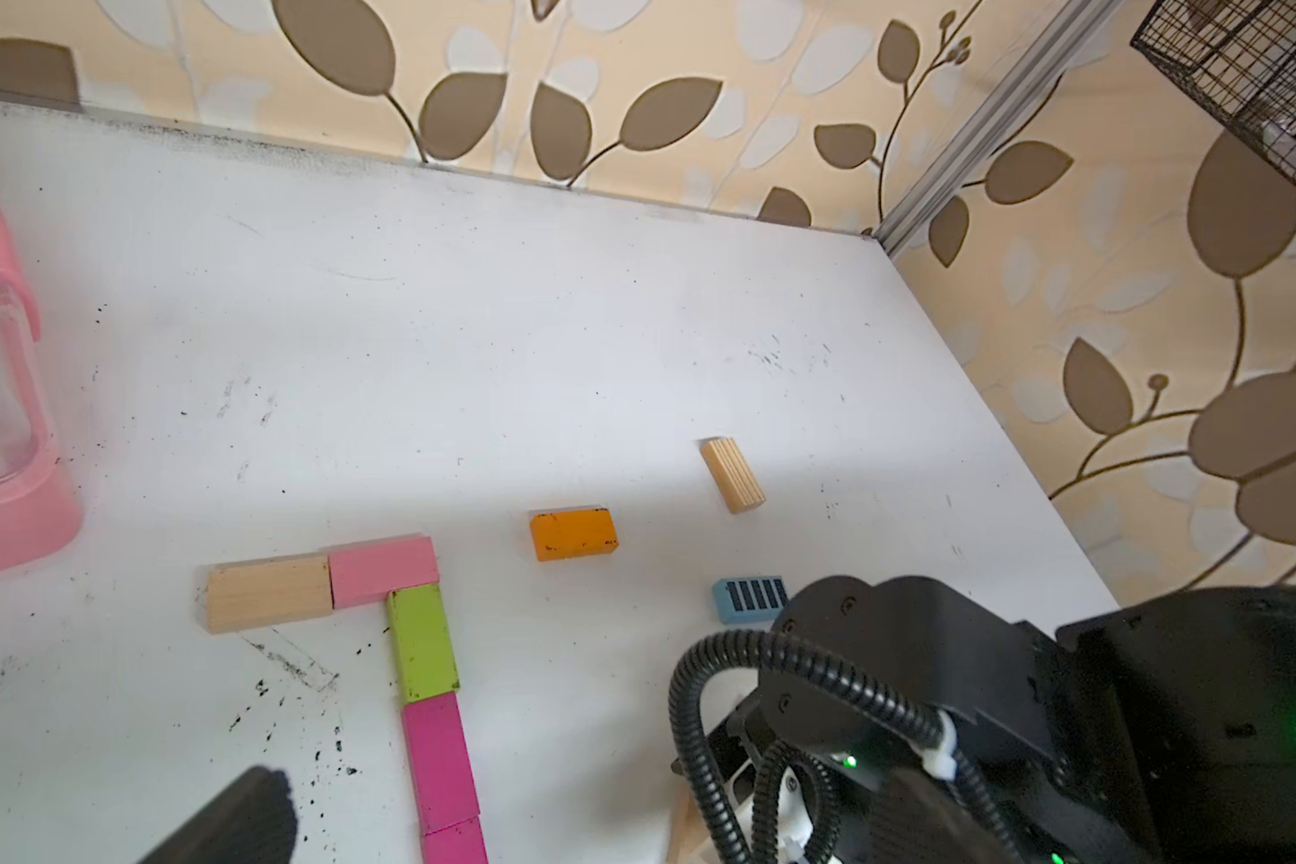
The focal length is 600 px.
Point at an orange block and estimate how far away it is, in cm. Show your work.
Position in the image: (567, 535)
Edges: (533, 539), (614, 528)
Size in pixels = √((614 - 533)² + (539 - 528)²) = 82 px
Physical size ≈ 5.9 cm
Depth = focal length × physical size / size in pixels = 600 × 5.9 / 82 = 43.2 cm
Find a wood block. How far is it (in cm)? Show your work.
Position in the image: (268, 590)
Edges: (263, 560), (271, 624)
Size in pixels = √((271 - 263)² + (624 - 560)²) = 64 px
Physical size ≈ 3.3 cm
Depth = focal length × physical size / size in pixels = 600 × 3.3 / 64 = 30.9 cm
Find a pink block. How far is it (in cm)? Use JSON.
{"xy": [454, 852], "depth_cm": 29.6}
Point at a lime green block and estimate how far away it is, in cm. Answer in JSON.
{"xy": [418, 606], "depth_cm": 34.8}
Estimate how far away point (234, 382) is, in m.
0.39
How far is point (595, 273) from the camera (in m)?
0.59
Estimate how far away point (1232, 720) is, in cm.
15.6
